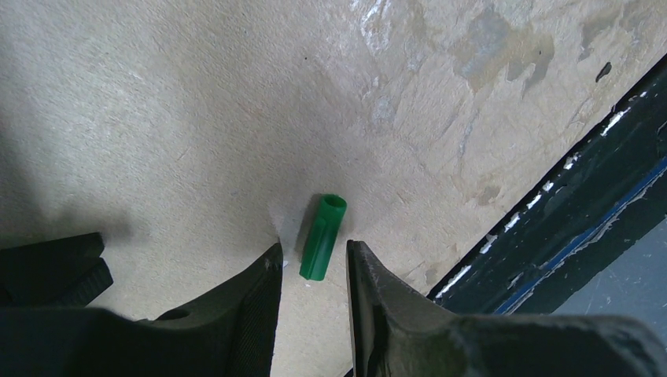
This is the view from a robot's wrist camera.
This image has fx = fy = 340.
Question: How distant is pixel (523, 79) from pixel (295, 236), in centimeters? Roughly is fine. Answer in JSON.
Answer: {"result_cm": 12}

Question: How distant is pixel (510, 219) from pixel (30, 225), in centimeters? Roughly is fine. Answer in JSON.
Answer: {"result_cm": 21}

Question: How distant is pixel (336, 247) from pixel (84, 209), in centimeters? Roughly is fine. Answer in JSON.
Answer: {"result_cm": 10}

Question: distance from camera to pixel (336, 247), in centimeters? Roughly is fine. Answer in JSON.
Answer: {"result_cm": 16}

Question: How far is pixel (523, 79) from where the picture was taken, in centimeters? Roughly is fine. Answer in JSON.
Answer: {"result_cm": 14}

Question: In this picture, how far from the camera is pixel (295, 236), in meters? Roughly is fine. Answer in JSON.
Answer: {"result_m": 0.15}

